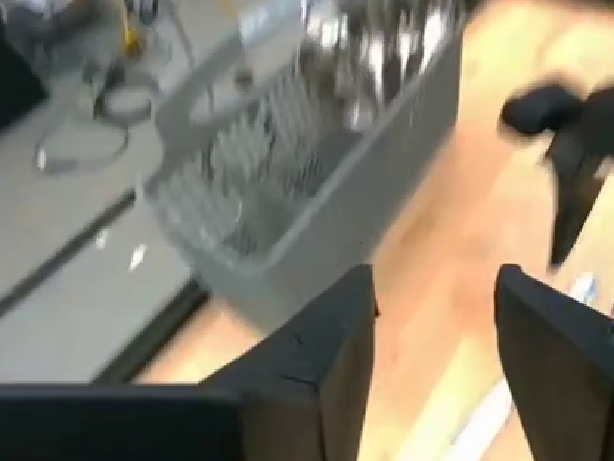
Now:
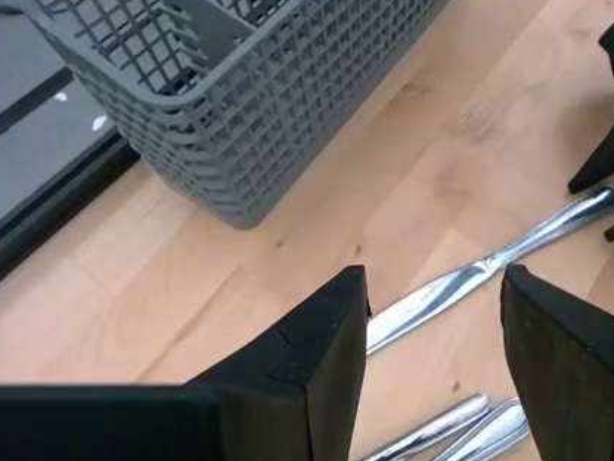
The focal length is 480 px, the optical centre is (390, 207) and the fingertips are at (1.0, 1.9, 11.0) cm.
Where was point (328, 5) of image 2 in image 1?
[358, 176]
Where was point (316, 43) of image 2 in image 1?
[352, 201]
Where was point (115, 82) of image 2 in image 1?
[218, 259]
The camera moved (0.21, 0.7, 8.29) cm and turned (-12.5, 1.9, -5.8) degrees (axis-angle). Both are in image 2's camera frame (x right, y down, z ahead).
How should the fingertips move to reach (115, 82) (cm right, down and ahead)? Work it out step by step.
Match in image 1: (218, 259)
Lens distortion: small
Corrected for the turn = (218, 259) rotated by (12.5, -1.9, 5.8) degrees = (200, 135)
Parallax in x = 200 − 115 = 85 px
Pixels from centre = 200 − 390 = -190 px
Depth = (focal length × move right − pixels from centre × move ahead) ÷ parallax = (480 × 0.21 − (-190) × 8.29) ÷ 85 = (100.8 − (-1575.1)) ÷ 85 = 1675.9 ÷ 85 = 19.7 cm
Right of the camera ≈ -11.4 cm
Down from the camera ≈ -5.2 cm
From the fingertips = (right, down, depth) − fingertips = (-11.4, -5.2, 19.7) − (1.0, 1.9, 11.0) = (-12.4, -7.1, 8.7) cm
If I closed now, would that point be between the fingertips? no
